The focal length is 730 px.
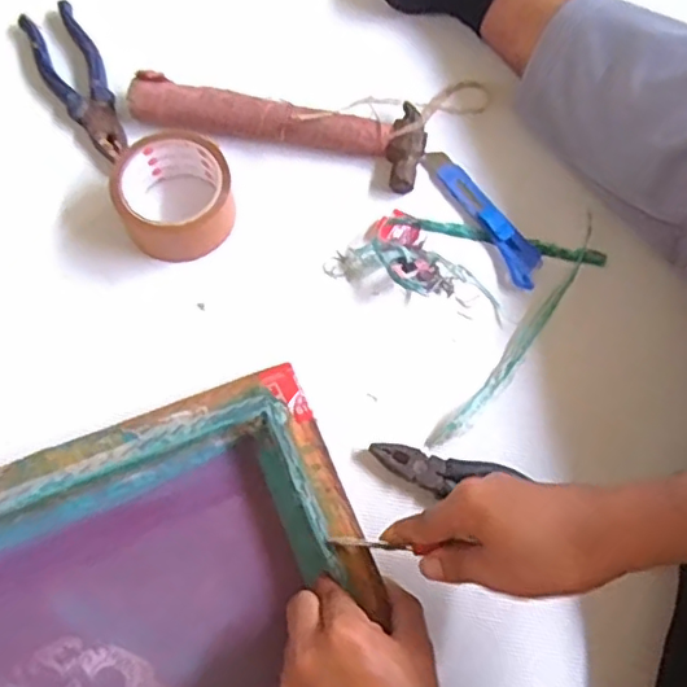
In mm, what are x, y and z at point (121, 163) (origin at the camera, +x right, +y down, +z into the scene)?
(-181, -146, 592)

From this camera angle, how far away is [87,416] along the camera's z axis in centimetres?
55.7

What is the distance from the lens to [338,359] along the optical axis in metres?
0.580

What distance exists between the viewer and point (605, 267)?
60.9cm

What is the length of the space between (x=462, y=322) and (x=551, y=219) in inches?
5.27

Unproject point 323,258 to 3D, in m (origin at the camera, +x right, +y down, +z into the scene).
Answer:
(-0.017, -0.072, 0.612)

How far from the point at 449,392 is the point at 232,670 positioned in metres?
0.255

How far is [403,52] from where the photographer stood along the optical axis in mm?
665

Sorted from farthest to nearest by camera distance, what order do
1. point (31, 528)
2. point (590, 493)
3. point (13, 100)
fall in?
1. point (13, 100)
2. point (31, 528)
3. point (590, 493)

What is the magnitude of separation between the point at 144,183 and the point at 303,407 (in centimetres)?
24.2

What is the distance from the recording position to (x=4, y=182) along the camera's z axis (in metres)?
0.633

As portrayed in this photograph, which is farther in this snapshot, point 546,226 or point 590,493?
point 546,226

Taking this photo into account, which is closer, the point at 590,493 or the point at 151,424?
the point at 590,493

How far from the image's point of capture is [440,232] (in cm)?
61.8

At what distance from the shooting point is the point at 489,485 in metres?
0.431

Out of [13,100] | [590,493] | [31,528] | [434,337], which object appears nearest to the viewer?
[590,493]

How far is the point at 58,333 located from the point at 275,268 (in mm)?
179

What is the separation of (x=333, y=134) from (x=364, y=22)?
0.139 meters

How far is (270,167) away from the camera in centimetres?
62.9

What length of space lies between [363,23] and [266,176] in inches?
7.48

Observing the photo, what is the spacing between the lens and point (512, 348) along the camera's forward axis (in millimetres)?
584

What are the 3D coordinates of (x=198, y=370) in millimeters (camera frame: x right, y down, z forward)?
(-114, 21, 577)

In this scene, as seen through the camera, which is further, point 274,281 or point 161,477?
point 274,281
